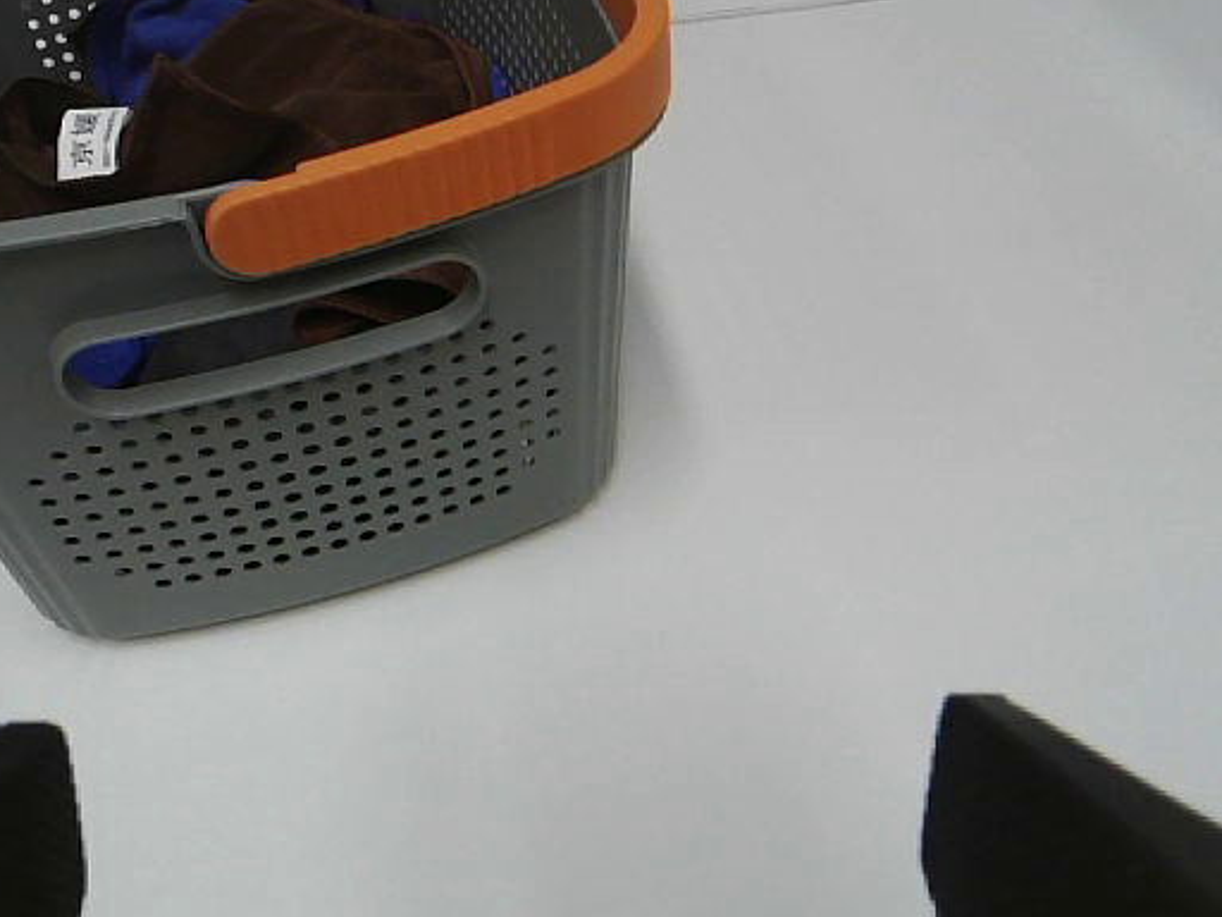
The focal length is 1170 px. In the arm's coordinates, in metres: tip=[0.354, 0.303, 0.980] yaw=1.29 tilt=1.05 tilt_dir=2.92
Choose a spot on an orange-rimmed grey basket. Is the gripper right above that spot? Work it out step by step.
Orange-rimmed grey basket: at (332, 440)
Where the gripper would land: below the image
Error right in the image ≈ -0.062 m
Error up in the image ≈ 0.193 m
Image right, in the arm's axes = (cos(yaw), sin(yaw)) = (cos(1.29), sin(1.29)) = (0.277, 0.961)
Image up, in the arm's axes = (-sin(yaw), cos(yaw)) = (-0.961, 0.277)
Move = error right × image right + error up × image up = -0.062 × (0.277, 0.961) + 0.193 × (-0.961, 0.277) = (-0.203, -0.006) m
Target = tip + move = (0.354, 0.303) + (-0.203, -0.006) = (0.151, 0.297) m
Length of the move = √((-0.203)² + (-0.006)²) = 0.203 m
Lined up (within 0.02 m)? 0.203 ≥ 0.02, so no
